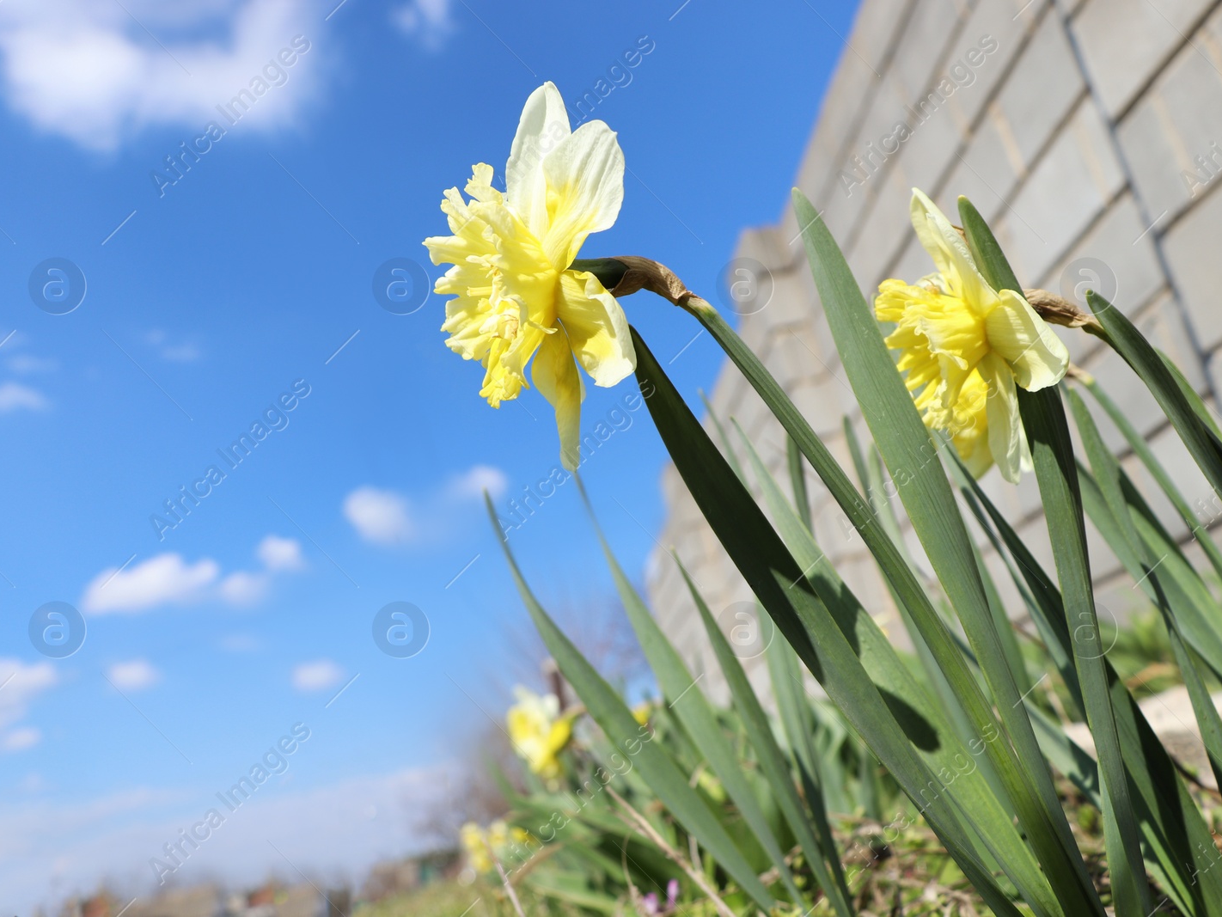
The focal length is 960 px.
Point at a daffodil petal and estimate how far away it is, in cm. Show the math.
Location: (534, 153)
Endpoints: (525, 224), (547, 82)
Size in pixels = √((547 - 525)² + (224 - 82)²) = 144 px
Actual size ≈ 3.2 cm
Distance from the camera = focal length × actual size / size in pixels = 960 × 3.2 / 144 = 21.3 cm
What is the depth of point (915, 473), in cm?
20.0
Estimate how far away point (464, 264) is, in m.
0.212
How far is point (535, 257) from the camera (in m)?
0.201
